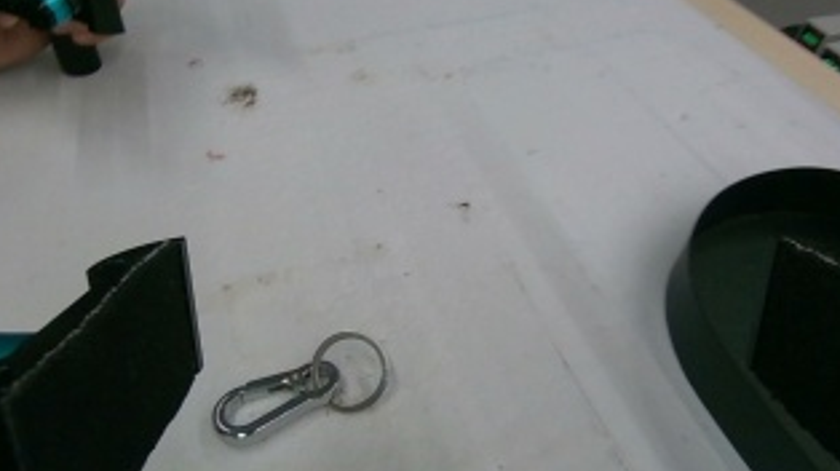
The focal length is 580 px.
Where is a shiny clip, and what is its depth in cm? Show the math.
Pixel: (292, 381)
Endpoints: (218, 427), (338, 375)
Size in pixels = sqrt((338 - 218)^2 + (427 - 375)^2) = 131 px
Physical size ≈ 4.7 cm
Distance from the camera = focal length * physical size / size in pixels = 580 * 4.7 / 131 = 20.8 cm
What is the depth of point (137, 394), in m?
0.071
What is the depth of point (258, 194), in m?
0.295
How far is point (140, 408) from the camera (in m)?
0.072
